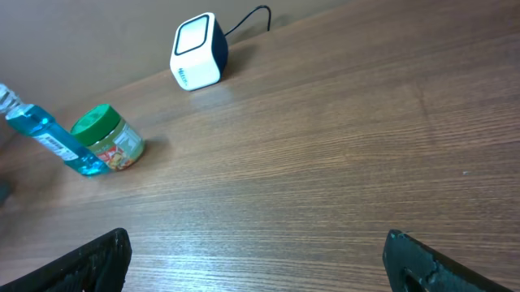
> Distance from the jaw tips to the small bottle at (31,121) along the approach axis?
The small bottle at (31,121): 0.266 metres.
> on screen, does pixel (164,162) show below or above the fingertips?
Pixel (164,162) appears above the fingertips in the camera image.
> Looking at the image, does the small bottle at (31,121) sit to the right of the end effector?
no
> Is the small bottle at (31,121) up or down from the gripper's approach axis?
It's down.
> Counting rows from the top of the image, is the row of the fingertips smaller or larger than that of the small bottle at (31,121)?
The row number is larger for the fingertips.
